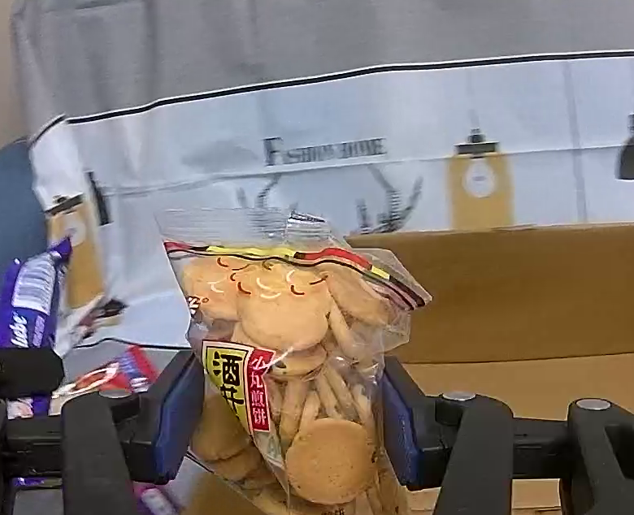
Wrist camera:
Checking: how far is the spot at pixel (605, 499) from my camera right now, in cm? 6.3 cm
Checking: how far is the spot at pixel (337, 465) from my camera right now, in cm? 11.9 cm
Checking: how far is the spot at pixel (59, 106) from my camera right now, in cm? 60.9 cm
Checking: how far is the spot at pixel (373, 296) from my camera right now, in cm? 13.8 cm
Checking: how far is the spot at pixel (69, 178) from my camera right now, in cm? 58.9 cm
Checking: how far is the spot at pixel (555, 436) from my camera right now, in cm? 8.9 cm
